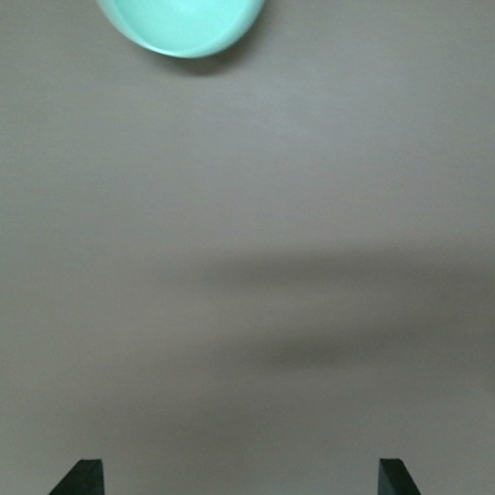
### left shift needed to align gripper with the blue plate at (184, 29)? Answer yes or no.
yes

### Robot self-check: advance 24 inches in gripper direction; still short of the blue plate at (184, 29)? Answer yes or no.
no

